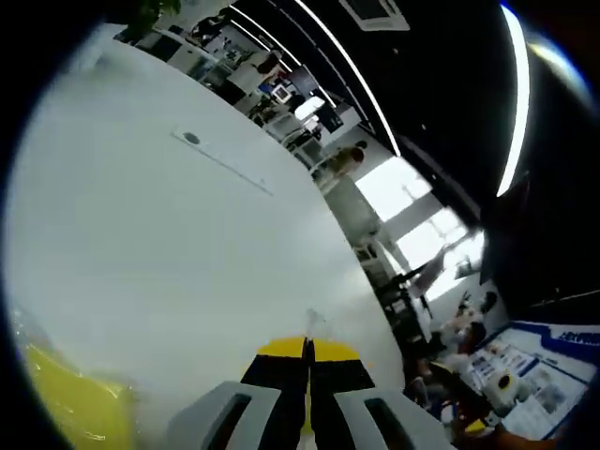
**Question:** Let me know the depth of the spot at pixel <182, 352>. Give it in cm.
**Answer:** approximately 12.2 cm

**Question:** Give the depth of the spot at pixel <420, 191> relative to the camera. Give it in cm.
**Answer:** approximately 445.7 cm

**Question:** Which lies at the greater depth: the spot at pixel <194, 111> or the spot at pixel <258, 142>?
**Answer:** the spot at pixel <258, 142>

